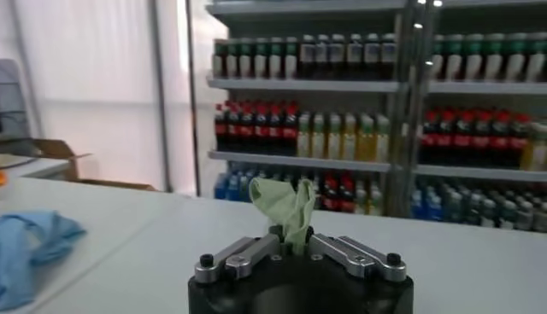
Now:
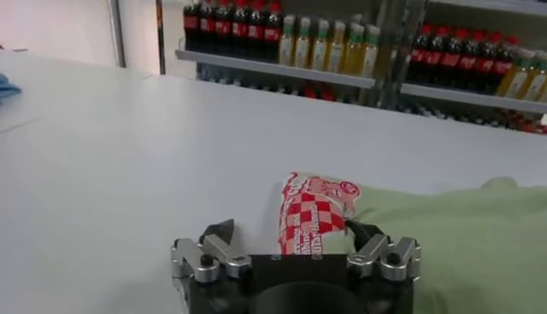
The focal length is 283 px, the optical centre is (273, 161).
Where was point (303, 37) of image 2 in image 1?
[318, 133]
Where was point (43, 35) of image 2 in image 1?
[104, 141]
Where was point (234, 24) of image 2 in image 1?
[257, 127]
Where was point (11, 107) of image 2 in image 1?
[77, 249]
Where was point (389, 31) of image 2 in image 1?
[398, 120]
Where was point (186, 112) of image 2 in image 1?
[207, 241]
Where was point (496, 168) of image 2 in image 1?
[488, 287]
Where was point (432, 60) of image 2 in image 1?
[444, 142]
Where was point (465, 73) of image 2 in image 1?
[481, 151]
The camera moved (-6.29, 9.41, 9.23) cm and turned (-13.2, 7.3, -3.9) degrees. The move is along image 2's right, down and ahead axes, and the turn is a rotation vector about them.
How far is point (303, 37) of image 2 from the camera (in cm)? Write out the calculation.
Same point in image 1: (318, 133)
Lens distortion: small
Corrected for the turn = (318, 133) rotated by (13.2, -7.3, 3.9) degrees = (287, 67)
Disparity in y = 67 - 37 = 30 px
Pixels from centre = 67 - 161 = -94 px
Depth = (focal length * move down - pixels from centre * move ahead) / disparity = (283 * 9.41 - (-94) * 9.23) / 30 = (2663.03 - (-867.62)) / 30 = 3530.65 / 30 = 117.7 cm
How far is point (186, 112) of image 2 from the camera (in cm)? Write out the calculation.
Same point in image 1: (207, 241)
Lens distortion: small
Corrected for the turn = (207, 241) rotated by (13.2, -7.3, 3.9) degrees = (167, 170)
Disparity in y = 170 - 112 = 58 px
Pixels from centre = 170 - 161 = 9 px
Depth = (focal length * move down - pixels from centre * move ahead) / disparity = (283 * 9.41 - 9 * 9.23) / 58 = (2663.03 - 83.07) / 58 = 2579.96 / 58 = 44.5 cm
